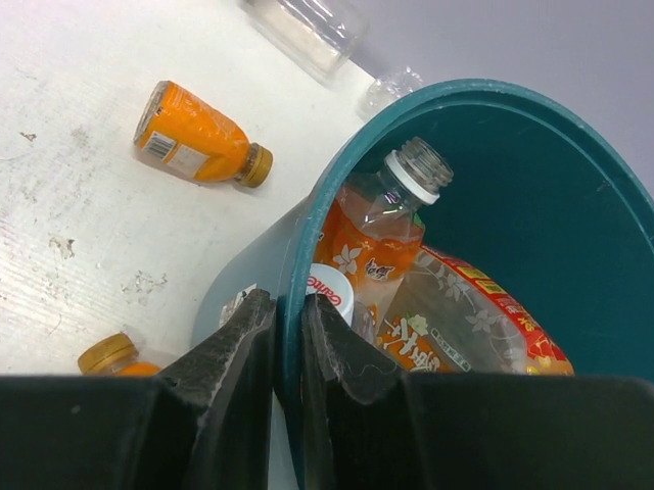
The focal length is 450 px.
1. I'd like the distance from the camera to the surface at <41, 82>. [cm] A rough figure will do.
35 centimetres
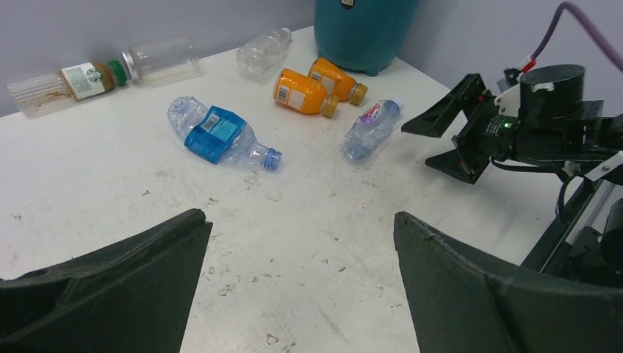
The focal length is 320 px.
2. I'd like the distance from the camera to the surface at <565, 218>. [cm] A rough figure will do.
50 centimetres
